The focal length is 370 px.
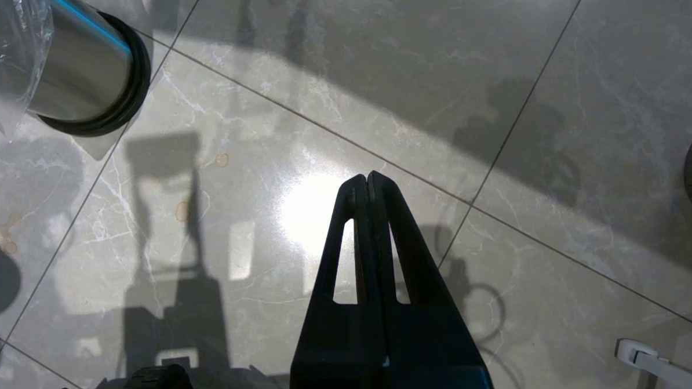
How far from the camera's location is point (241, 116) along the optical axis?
0.643m

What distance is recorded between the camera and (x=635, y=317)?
0.589 m

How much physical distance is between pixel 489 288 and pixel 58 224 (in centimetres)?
74.7

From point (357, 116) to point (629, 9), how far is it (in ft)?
1.589

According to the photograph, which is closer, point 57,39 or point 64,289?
point 57,39

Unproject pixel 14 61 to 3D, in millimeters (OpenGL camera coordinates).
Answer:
(-387, 155, -425)

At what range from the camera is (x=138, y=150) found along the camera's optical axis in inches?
25.41

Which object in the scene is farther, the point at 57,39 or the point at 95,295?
the point at 95,295

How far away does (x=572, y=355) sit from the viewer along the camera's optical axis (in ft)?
1.924

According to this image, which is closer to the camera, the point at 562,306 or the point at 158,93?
the point at 562,306

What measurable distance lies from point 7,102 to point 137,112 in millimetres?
208

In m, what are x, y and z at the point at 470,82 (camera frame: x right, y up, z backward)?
(0.208, 0.187, -0.629)

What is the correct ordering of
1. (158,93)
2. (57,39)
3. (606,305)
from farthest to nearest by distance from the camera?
(158,93)
(606,305)
(57,39)

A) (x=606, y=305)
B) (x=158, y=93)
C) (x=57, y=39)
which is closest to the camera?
(x=57, y=39)

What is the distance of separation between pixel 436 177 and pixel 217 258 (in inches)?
15.44

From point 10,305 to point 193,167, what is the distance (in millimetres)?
407

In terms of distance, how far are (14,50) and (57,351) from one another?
0.500 m

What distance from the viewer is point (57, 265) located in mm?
635

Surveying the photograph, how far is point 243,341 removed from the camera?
613mm

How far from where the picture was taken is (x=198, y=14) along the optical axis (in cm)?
65.8

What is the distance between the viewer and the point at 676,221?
0.600 metres

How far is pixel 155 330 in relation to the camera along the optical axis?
62.1 cm

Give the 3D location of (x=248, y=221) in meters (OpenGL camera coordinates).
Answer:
(-0.165, -0.047, -0.629)
